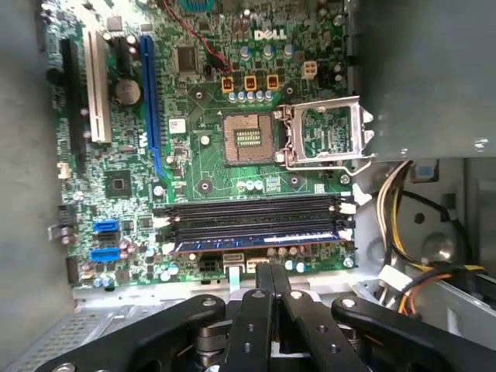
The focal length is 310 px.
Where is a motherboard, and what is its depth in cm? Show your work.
Position in the image: (211, 137)
Endpoints: (57, 144), (362, 134)
Span in the image = sqrt((362 - 57)^2 + (144 - 134)^2) = 305 px
Actual span ≈ 24.7 cm
Distance = focal length * actual span / span in the image = 310 * 24.7 / 305 = 25.1 cm
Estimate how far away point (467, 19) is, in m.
0.135
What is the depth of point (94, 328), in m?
0.231
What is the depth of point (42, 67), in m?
0.242
